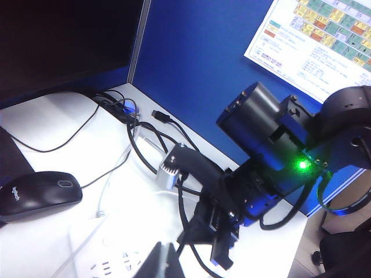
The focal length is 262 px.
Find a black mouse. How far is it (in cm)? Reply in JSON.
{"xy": [35, 194], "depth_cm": 34.0}
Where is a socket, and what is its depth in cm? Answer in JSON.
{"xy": [111, 261], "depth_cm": 32.9}
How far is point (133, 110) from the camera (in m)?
0.67
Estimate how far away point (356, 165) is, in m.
0.23
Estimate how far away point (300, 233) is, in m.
0.57
